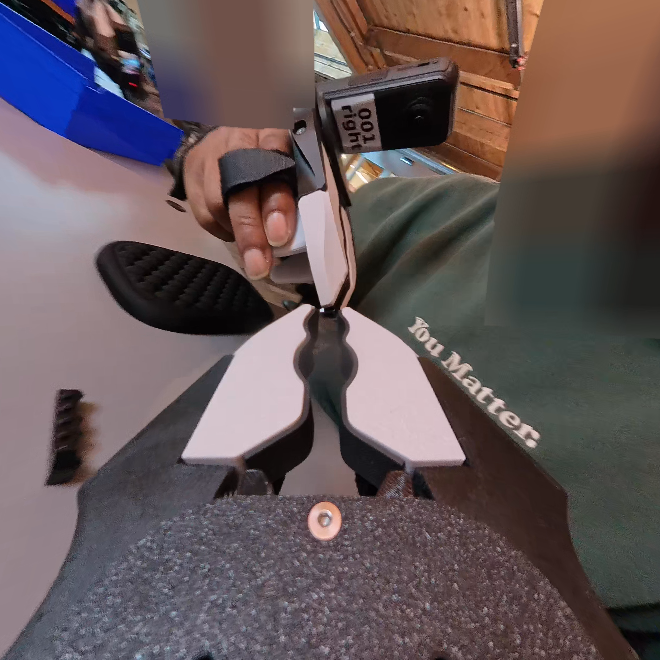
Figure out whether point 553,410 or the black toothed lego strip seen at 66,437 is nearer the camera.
black toothed lego strip seen at 66,437
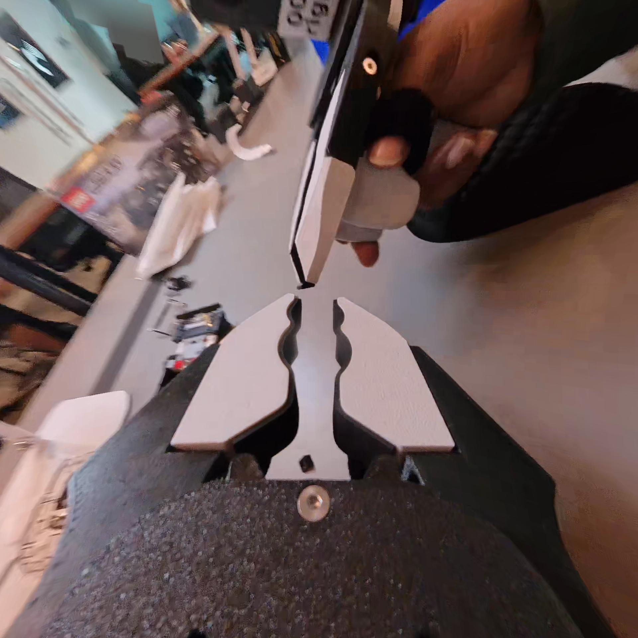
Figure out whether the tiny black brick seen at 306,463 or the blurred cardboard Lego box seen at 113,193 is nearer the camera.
tiny black brick
